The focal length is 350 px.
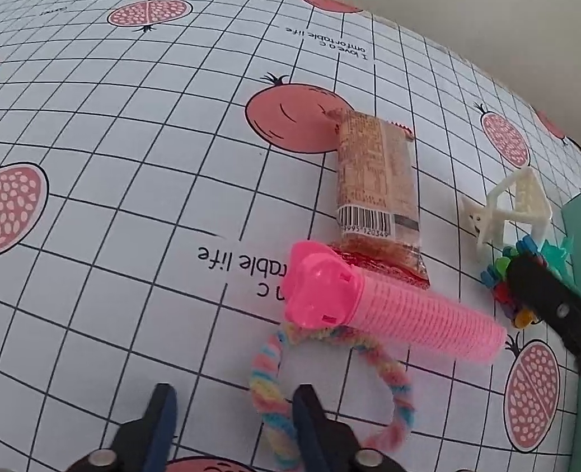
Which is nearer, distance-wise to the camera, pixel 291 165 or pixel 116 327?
pixel 116 327

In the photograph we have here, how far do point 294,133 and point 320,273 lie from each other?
10.2cm

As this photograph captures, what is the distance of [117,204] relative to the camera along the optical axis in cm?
14.4

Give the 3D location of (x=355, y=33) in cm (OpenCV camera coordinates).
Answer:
(6.5, -18.5, 27.0)

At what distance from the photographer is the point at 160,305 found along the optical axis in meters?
0.13

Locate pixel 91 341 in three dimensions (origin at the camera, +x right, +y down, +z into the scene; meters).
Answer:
(-0.078, 0.039, 0.114)

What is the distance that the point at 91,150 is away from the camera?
0.16 m

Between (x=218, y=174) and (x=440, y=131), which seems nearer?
(x=218, y=174)

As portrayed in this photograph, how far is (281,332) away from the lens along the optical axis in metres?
0.13

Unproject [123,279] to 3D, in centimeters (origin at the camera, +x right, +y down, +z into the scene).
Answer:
(-6.8, 1.6, 12.9)

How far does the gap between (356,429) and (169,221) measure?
0.395ft

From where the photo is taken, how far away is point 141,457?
0.06m

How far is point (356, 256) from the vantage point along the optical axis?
0.14 meters

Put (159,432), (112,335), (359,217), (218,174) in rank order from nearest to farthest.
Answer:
1. (159,432)
2. (112,335)
3. (359,217)
4. (218,174)

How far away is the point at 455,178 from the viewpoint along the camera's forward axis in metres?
0.21

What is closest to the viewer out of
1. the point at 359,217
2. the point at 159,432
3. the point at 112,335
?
the point at 159,432

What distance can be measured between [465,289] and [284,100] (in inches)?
5.83

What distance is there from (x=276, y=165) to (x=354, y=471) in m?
0.14

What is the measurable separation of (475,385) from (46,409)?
0.20m

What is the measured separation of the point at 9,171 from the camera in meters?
0.14

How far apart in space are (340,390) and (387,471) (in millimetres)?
64

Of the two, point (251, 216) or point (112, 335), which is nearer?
point (112, 335)

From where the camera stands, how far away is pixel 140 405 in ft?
0.35
